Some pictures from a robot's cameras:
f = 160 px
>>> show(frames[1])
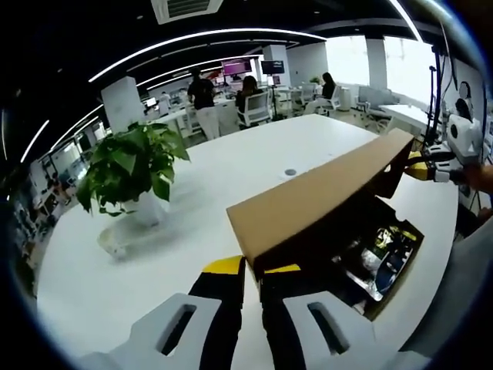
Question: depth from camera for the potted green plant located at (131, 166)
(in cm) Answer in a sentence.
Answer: It's roughly 25.5 centimetres from the lens.

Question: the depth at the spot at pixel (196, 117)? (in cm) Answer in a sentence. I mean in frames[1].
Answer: It's about 252.8 centimetres away.

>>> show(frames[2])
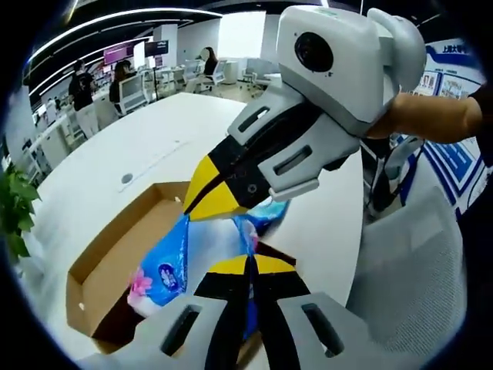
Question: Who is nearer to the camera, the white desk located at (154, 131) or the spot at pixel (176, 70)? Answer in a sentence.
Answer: The nearer one is the white desk located at (154, 131).

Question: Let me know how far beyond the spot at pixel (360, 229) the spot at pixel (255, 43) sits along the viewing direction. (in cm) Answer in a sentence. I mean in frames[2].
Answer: That's about 327.4 centimetres.

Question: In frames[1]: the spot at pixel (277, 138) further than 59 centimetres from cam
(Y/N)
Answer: Y.

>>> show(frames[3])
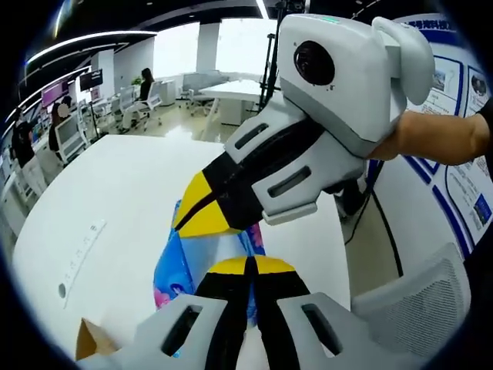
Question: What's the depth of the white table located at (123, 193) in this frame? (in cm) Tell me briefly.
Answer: Roughly 35.4 centimetres from the viewpoint.

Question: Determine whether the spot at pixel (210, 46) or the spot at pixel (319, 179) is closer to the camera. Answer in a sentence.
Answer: The nearer one is the spot at pixel (319, 179).

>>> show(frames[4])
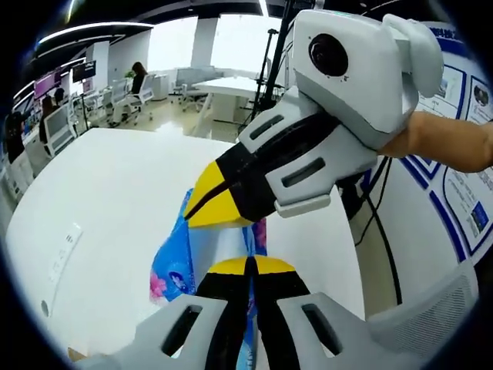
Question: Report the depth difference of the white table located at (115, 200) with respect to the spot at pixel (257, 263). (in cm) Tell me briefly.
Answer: Just about 17.1 centimetres.

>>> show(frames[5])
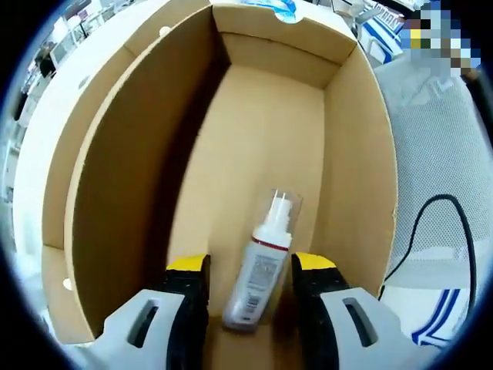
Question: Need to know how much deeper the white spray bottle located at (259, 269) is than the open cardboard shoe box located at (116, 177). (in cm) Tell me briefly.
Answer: Something like 2.6 centimetres.

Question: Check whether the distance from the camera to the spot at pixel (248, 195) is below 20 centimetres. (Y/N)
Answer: Y.

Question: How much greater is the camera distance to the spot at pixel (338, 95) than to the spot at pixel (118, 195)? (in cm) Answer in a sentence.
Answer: It's 6.5 centimetres deeper.

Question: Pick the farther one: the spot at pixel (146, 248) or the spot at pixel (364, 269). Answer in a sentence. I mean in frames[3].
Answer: The spot at pixel (364, 269) is more distant.

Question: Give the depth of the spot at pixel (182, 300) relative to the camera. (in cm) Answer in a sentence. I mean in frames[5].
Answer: I'd say 5.5 centimetres.

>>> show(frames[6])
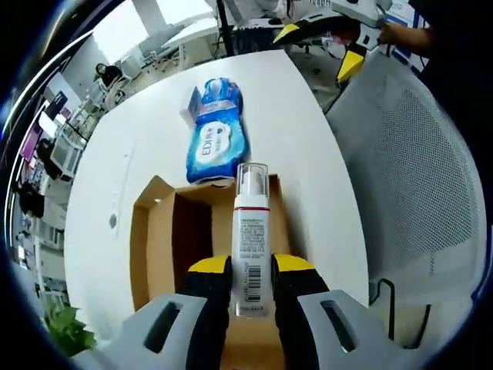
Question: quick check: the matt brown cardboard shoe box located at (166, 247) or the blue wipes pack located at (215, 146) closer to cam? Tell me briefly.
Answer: the matt brown cardboard shoe box

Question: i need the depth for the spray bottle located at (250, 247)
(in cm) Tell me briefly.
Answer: Somewhere near 10.4 centimetres.

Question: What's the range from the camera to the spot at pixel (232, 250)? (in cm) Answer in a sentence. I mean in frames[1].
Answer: It's roughly 34.3 centimetres from the lens.

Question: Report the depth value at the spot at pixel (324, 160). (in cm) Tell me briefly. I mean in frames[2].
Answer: 9.0 centimetres.

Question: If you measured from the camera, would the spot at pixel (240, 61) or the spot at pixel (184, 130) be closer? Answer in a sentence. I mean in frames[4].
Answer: The spot at pixel (184, 130) is closer to the camera.

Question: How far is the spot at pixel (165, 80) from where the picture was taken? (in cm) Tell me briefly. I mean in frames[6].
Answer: Maybe 59.8 centimetres.

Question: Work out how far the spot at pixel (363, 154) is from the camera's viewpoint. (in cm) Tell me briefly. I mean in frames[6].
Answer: 26.2 centimetres or so.

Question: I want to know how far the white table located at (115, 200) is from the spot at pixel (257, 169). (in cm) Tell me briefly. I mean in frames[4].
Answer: About 35.3 centimetres apart.

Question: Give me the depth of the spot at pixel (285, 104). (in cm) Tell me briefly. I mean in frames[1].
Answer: About 434.5 centimetres from the camera.

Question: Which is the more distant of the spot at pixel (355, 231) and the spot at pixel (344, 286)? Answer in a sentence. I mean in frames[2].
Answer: The spot at pixel (355, 231) is further away.

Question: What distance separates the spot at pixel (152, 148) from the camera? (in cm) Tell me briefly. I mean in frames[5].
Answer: Around 10.2 centimetres.

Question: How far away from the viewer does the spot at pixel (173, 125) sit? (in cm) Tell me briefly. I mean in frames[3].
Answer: Estimated at 270.5 centimetres.

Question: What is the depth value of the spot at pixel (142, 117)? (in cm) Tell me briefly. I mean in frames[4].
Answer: Approximately 260.0 centimetres.

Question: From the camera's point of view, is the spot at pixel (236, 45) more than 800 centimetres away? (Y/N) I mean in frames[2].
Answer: N.

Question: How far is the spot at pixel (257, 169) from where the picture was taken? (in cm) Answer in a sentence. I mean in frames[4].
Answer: The depth is 9.7 centimetres.

